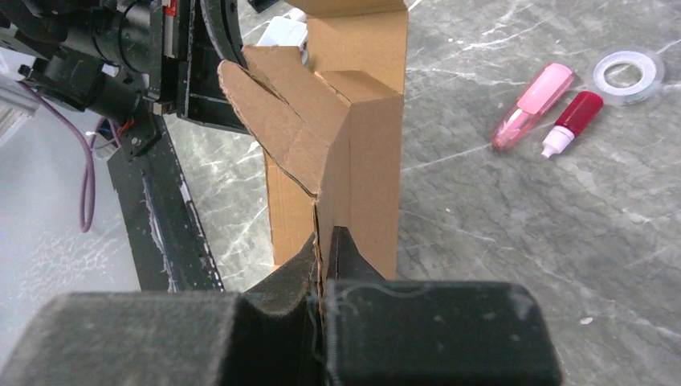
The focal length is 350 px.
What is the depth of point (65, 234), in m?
0.565
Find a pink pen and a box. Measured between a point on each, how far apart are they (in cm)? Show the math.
Pink pen: pixel (552, 82), depth: about 29.1 cm
Box: pixel (320, 112), depth: about 15.0 cm
Gap across the image: about 19.4 cm
Depth gap = 29.1 - 15.0 = 14.1 cm
Total distance = sqrt(gap across the image^2 + depth gap^2) = sqrt(19.4^2 + 14.1^2) = 24.0 cm
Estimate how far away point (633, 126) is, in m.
0.269
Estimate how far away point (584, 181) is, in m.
0.274
